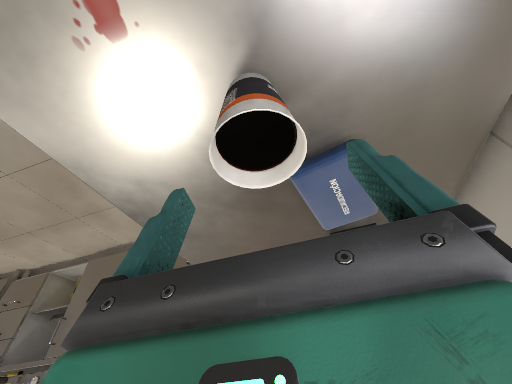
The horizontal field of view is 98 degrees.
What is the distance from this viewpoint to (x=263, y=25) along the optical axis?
0.691 feet

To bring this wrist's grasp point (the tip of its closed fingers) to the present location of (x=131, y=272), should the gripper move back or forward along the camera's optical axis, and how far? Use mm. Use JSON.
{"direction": "back", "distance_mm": 56}

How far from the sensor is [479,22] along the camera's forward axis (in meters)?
0.22

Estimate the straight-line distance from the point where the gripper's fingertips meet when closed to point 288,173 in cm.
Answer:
6.5

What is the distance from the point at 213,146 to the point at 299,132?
7.4 centimetres

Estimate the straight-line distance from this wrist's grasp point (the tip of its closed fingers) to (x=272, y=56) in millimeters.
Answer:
153

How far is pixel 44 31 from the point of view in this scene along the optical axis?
20.1cm

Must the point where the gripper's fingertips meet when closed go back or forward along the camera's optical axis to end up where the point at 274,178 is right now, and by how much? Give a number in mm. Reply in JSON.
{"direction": "forward", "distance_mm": 68}

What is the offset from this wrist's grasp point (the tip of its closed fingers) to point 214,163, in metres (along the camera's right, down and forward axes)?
(-0.042, -0.016, 0.042)

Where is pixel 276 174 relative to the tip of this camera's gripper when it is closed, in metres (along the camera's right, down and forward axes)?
(0.015, -0.008, 0.069)

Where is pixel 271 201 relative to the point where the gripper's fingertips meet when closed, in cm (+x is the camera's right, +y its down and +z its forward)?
(2.3, 2.7, 25.2)

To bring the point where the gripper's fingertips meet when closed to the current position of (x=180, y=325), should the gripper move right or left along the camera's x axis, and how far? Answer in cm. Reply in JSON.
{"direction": "left", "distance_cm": 2.4}

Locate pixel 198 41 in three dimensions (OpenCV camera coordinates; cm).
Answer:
(-5.6, -14.6, 21.6)

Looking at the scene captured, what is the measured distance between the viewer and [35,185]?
1.48 metres

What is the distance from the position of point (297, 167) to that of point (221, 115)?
0.08 m

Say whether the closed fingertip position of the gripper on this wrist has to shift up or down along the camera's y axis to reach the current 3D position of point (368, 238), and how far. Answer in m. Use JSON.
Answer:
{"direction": "down", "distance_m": 0.022}

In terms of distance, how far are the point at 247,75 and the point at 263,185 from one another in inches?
4.61

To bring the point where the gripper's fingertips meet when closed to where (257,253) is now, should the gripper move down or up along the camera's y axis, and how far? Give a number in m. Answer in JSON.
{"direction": "down", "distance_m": 0.028}

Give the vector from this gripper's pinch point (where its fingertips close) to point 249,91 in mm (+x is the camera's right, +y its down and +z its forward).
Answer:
(-11, -77, 38)

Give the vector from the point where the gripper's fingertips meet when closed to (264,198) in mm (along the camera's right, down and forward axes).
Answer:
(10, 21, 245)
